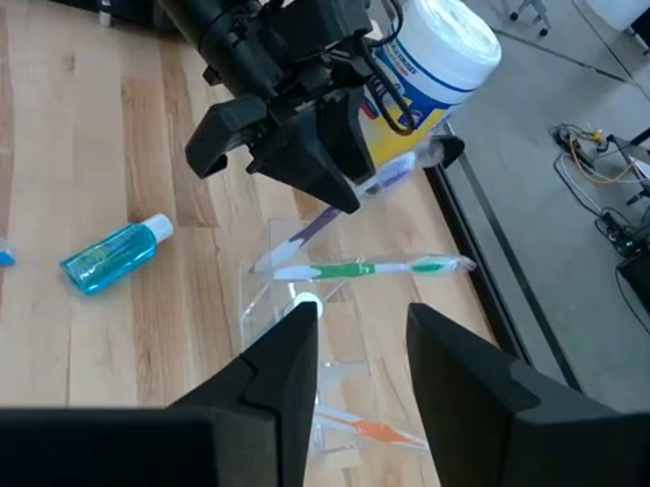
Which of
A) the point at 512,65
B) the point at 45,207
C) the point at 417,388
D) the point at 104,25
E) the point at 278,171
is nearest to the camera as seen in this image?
the point at 417,388

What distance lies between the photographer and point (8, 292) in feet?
1.04

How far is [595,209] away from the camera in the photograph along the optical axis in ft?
9.47

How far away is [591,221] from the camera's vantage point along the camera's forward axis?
2792mm

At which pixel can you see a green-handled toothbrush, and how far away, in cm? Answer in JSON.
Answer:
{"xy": [362, 268], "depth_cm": 34.7}

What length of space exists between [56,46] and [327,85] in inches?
12.65

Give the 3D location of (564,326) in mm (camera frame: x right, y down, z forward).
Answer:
(1148, 400, 2114)

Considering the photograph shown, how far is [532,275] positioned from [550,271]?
0.16 meters

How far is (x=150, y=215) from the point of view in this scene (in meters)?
0.40

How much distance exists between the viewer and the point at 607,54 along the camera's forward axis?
497.9 centimetres

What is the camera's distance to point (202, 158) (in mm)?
258

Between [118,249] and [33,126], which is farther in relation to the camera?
[33,126]

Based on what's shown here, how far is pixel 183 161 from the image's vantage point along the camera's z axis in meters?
0.45

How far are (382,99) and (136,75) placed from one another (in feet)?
0.89

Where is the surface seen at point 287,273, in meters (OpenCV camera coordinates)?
(-0.032, 0.026, 0.380)

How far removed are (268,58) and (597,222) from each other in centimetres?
309.6

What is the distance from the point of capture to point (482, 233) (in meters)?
2.19

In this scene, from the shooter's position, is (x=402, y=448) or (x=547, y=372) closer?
(x=402, y=448)
